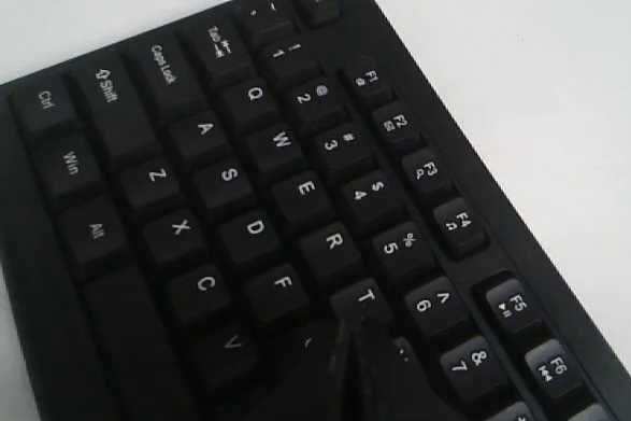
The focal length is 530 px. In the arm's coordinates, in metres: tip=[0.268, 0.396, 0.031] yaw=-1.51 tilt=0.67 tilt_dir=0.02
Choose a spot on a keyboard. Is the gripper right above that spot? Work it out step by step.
Keyboard: pixel (238, 177)
Spot straight below the gripper: (345, 389)
Offset right in the image ≈ -0.033 m
Offset up in the image ≈ 0.061 m
Image right, in the arm's axes = (cos(yaw), sin(yaw)) = (cos(-1.51), sin(-1.51)) = (0.061, -0.998)
Image up, in the arm's axes = (-sin(yaw), cos(yaw)) = (0.998, 0.061)
Move = offset right × image right + offset up × image up = -0.033 × (0.061, -0.998) + 0.061 × (0.998, 0.061) = (0.059, 0.037) m
Target = tip + move = (0.268, 0.396) + (0.059, 0.037) = (0.327, 0.433) m
Distance to move = √(0.059² + 0.037²) = 0.070 m
Lined up (within 0.02 m)? 0.070 ≥ 0.02, so no
